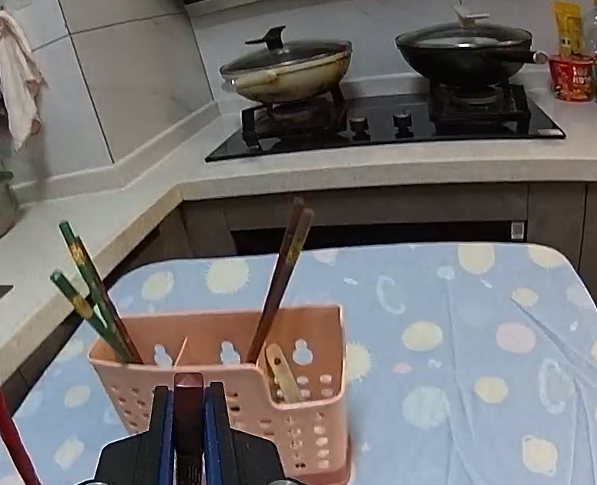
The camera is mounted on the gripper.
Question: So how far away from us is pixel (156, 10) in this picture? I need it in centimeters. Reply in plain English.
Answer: Pixel (156, 10) sits 114.3 cm from the camera.

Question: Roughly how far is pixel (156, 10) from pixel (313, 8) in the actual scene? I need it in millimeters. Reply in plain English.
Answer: The direct distance between pixel (156, 10) and pixel (313, 8) works out to 431 mm.

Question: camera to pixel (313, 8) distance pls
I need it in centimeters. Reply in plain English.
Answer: From where the picture was taken, pixel (313, 8) is about 124.3 cm away.

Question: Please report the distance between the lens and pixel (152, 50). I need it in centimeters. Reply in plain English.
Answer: Pixel (152, 50) is at a depth of 111.4 cm.

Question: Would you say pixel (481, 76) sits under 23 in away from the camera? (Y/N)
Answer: N

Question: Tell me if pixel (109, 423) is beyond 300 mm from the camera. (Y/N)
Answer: Y

